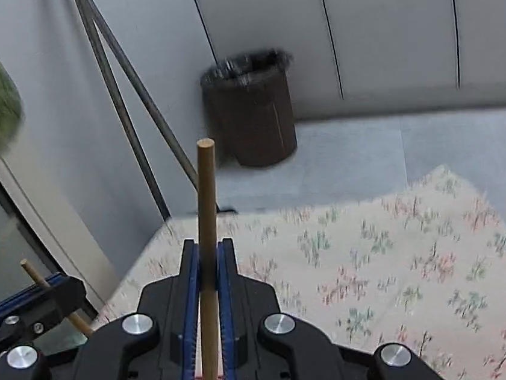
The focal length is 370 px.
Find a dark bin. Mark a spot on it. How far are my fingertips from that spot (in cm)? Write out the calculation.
Where the fingertips would meet: at (211, 263), depth ≈ 12.9 cm
Dark bin: at (246, 90), depth ≈ 97.9 cm
Forward = object depth - fingertip depth = 97.9 - 12.9 = 85.0 cm
Right of the fingertips ≈ 10.2 cm
Down from the fingertips ≈ -22.6 cm
Total distance = √(forward² + right² + down²) = √(85.0² + 10.2² + (-22.6)²) = 88.5 cm
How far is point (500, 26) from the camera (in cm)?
80.4
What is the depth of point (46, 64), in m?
0.61
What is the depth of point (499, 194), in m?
0.71
